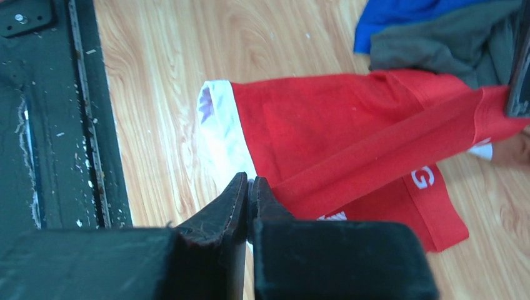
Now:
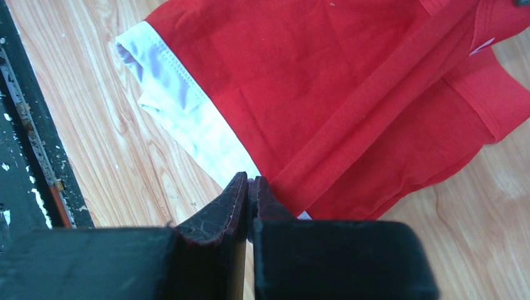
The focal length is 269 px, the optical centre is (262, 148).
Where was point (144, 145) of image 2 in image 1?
hidden
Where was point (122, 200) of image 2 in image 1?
hidden
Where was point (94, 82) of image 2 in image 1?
[166, 170]
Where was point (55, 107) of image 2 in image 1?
[130, 183]
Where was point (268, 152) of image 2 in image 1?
hidden
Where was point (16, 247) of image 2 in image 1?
on the gripper
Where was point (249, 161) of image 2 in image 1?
hidden
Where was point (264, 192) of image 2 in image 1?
on the gripper
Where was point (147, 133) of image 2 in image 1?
hidden
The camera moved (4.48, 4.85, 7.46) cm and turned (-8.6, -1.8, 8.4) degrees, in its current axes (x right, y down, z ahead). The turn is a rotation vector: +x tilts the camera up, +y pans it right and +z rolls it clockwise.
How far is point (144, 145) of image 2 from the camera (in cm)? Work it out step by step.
Same point in image 1: hidden, so can't triangulate
Depth ≈ 21.2 cm
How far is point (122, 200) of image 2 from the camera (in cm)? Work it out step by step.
Same point in image 1: hidden, so can't triangulate
Depth ≈ 21.5 cm
